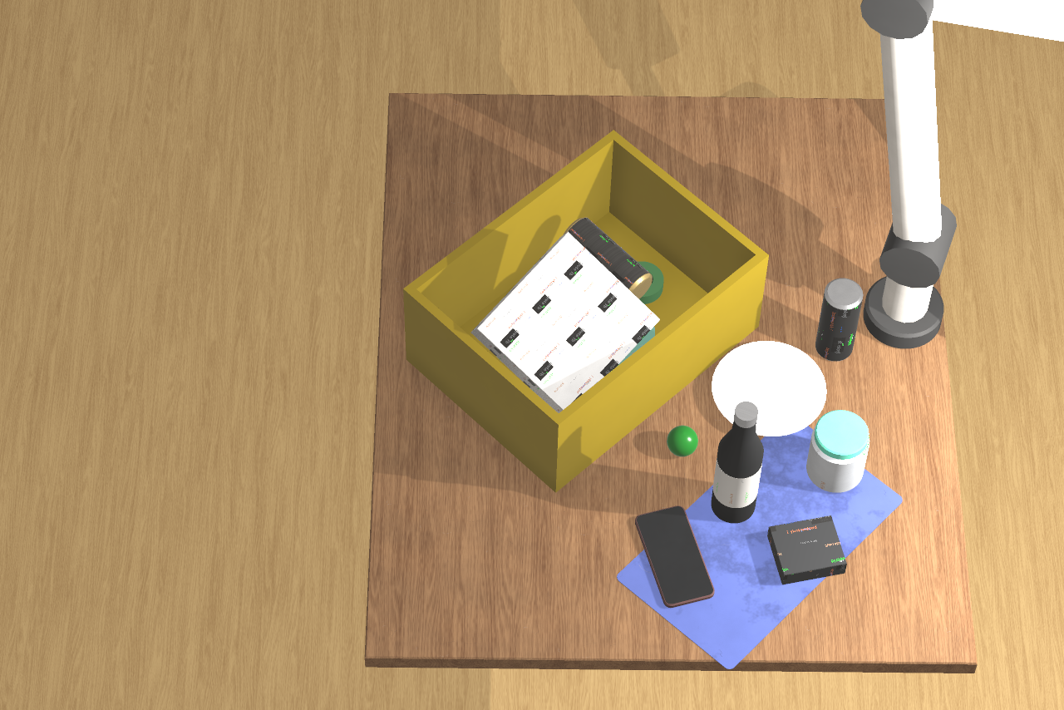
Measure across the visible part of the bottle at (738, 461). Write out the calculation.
True span ≈ 5.8 cm
Edges: (716, 458), (760, 465)
Span in pixels = √((760 - 716)² + (465 - 458)²) = 45 px
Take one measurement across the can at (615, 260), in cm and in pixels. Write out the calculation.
True span ≈ 14.2 cm
Edges: (572, 222), (648, 288)
Span in pixels = √((648 - 572)² + (288 - 222)²) = 101 px
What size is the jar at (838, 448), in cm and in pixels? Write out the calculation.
True span ≈ 11.4 cm
Edges: (830, 491), (846, 411)
Span in pixels = √((846 - 830)² + (491 - 411)²) = 82 px
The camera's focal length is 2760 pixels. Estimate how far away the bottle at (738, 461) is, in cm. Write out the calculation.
Distance = focal length × true span / span in pixels = 2760 × 5.8 / 45 = 355.7 cm
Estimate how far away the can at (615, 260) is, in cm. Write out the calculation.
Distance = focal length × true span / span in pixels = 2760 × 14.2 / 101 = 388.0 cm
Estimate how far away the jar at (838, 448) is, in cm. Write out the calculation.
Distance = focal length × true span / span in pixels = 2760 × 11.4 / 82 = 383.7 cm
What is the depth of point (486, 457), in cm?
377.2
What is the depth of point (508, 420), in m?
3.717
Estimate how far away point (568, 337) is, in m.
3.683
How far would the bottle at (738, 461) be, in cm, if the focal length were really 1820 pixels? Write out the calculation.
Distance = focal length × true span / span in pixels = 1820 × 5.8 / 45 = 234.6 cm
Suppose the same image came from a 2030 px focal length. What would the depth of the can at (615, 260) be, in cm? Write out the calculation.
Distance = focal length × true span / span in pixels = 2030 × 14.2 / 101 = 285.4 cm
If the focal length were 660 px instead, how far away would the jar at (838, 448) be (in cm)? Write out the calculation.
Distance = focal length × true span / span in pixels = 660 × 11.4 / 82 = 91.8 cm
